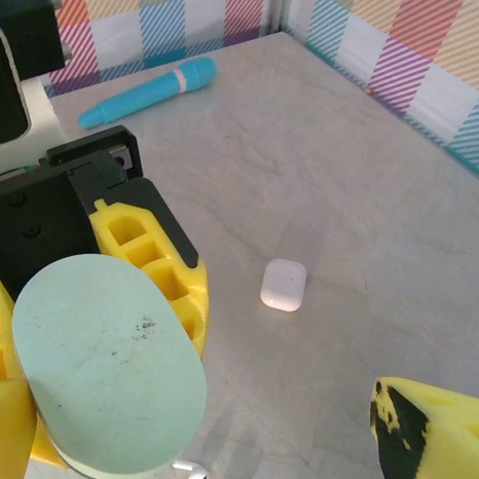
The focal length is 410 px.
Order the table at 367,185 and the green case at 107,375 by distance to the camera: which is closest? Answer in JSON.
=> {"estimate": "green case"}
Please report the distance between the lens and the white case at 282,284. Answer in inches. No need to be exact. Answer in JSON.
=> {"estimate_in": 17}
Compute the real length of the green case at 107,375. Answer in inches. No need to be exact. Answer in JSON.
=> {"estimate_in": 2}
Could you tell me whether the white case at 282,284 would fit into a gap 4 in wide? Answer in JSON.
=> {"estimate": true}
